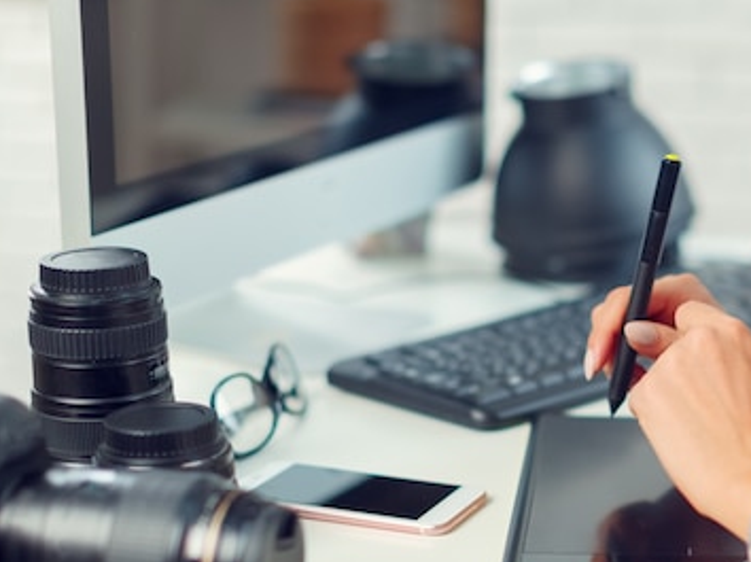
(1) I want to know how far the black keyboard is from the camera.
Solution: 5.4 ft
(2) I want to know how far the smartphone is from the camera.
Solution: 4.6 ft
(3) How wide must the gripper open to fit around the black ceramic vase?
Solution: 0.5 ft
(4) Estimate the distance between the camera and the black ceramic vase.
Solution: 6.2 ft
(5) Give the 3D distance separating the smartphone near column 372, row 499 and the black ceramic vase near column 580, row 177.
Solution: 1.8 ft
